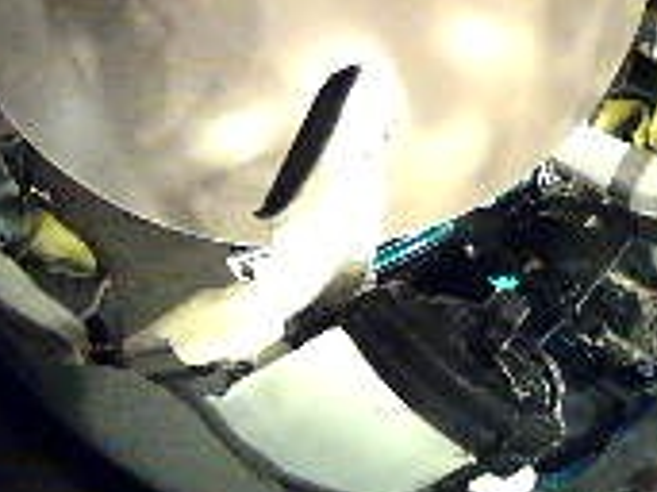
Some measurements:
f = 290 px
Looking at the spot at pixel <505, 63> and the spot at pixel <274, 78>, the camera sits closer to the spot at pixel <274, 78>.
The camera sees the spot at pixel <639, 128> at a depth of 158.9 centimetres.
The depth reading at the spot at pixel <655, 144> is 200.7 centimetres.
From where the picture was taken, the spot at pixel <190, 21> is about 10.4 centimetres away.
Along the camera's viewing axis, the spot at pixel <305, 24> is 11.6 centimetres out.
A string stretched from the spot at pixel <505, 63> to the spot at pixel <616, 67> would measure 29.2 centimetres.
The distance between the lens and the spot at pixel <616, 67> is 24.2 centimetres.
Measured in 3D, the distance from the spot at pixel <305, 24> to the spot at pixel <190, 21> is 5.6 centimetres.
